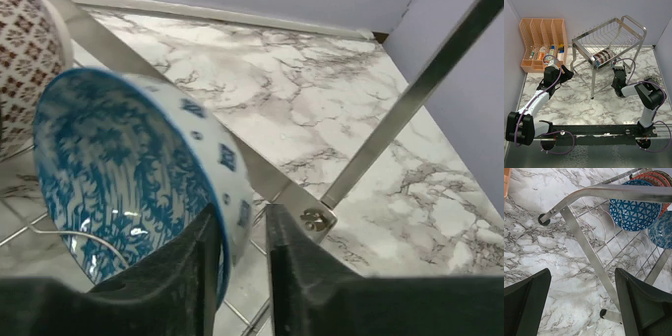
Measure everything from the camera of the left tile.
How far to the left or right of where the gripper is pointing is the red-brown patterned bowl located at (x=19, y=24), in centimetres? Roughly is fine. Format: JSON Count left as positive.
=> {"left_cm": 10}
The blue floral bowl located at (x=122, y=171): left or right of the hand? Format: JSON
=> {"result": "left"}
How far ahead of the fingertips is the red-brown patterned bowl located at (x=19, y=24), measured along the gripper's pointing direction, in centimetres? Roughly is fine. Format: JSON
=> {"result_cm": 7}
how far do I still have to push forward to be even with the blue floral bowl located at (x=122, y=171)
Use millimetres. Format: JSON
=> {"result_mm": 38}
